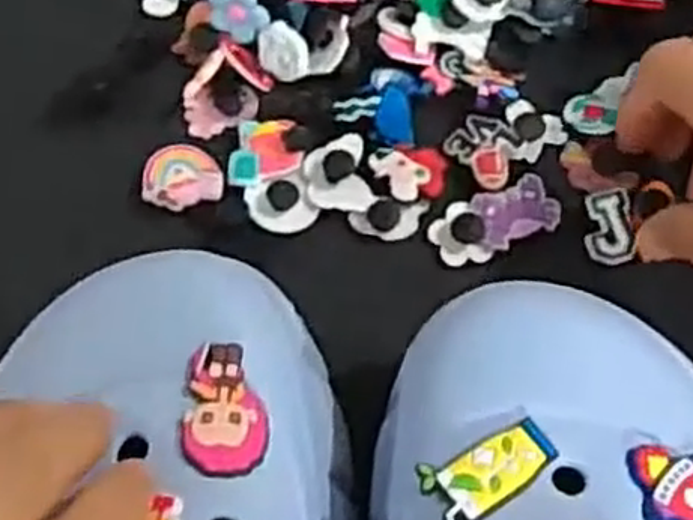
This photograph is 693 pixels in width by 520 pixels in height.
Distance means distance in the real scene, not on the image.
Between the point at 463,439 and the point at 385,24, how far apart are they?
0.19 metres

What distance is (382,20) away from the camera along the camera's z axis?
39.2 centimetres

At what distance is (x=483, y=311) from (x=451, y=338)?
1.1 cm

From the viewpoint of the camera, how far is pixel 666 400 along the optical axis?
26.7 cm

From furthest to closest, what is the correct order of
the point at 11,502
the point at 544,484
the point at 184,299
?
the point at 184,299 → the point at 544,484 → the point at 11,502

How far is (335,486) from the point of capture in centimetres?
29.6

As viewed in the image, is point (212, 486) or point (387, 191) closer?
point (212, 486)

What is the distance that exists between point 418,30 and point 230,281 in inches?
5.82

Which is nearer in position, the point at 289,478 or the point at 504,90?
the point at 289,478

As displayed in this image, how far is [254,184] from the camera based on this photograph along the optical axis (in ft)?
1.22

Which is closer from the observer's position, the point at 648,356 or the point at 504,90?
the point at 648,356

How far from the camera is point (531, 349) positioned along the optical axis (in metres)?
0.27

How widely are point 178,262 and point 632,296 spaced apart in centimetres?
16.3

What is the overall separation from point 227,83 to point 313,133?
0.129 ft

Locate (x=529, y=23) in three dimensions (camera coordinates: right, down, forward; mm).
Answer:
(69, -89, 383)

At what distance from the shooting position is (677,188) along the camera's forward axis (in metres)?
0.37

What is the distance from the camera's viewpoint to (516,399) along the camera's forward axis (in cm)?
26.3

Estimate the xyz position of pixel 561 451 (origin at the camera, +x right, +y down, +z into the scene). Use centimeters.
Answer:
(5.4, 4.8, 25.6)

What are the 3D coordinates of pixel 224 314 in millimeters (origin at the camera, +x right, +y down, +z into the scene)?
(-32, 15, 277)

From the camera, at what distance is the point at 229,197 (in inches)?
14.67

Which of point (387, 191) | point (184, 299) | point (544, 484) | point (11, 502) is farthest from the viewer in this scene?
point (387, 191)

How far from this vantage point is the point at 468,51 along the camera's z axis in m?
0.38

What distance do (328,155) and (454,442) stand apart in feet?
0.48
